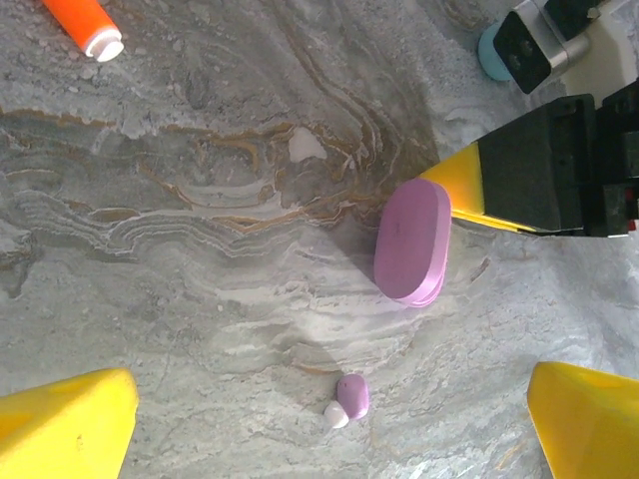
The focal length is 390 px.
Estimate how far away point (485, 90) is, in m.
0.279
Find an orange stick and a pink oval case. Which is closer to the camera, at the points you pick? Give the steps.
Orange stick: at (85, 22), depth ≈ 13.9 cm
Pink oval case: at (411, 242), depth ≈ 18.1 cm
Comparison: 13.9 < 18.1
Answer: orange stick
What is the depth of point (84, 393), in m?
0.077
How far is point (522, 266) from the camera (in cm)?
29.0
